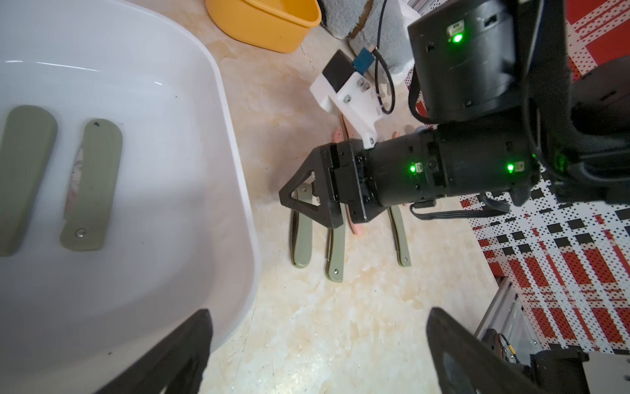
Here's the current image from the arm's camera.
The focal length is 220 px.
Operator: In this image, is the white box located at x=239, y=171 over 10 cm away from the camera?
Robot: Yep
Operator: what is distance between the white box located at x=239, y=171 and pixel x=102, y=350
No need to be exact.
Robot: Around 14 cm
Operator: Is pixel x=179, y=50 in front of pixel x=231, y=19, as seen from the camera?
Robot: Yep
Operator: In this photo, does pixel x=505, y=146 lie less than 30 cm from the point the shot was taken from?
Robot: Yep
Operator: Estimate the camera's range to pixel x=482, y=176. No need to be exact.
Robot: Around 15 cm
Operator: From where this photo was taken, how far away is pixel x=102, y=350? No need to be exact.
Robot: Around 15 cm
Operator: Next, the distance between pixel x=69, y=69 and pixel x=482, y=176. No need to be exact.
Robot: Around 34 cm
Operator: What distance is there between pixel x=179, y=50 and pixel x=505, y=146? No need to be exact.
Robot: Around 27 cm
